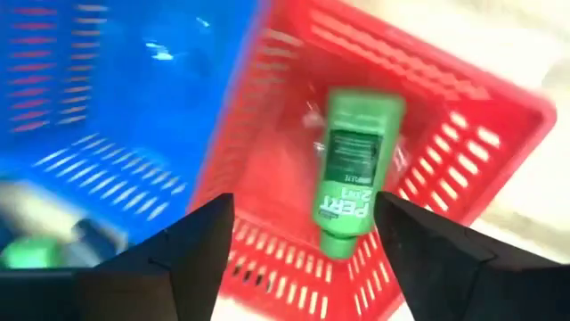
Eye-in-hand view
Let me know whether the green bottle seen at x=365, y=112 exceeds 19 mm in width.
Yep.
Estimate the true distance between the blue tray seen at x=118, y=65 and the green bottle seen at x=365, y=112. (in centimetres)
15.5 cm.
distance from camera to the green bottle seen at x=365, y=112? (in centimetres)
14.1 cm.
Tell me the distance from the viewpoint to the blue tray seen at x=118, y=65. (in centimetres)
18.2 cm.
